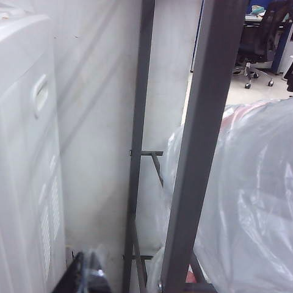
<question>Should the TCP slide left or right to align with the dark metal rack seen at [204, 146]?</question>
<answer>right</answer>
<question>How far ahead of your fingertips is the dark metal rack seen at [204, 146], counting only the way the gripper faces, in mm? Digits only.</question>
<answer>106</answer>
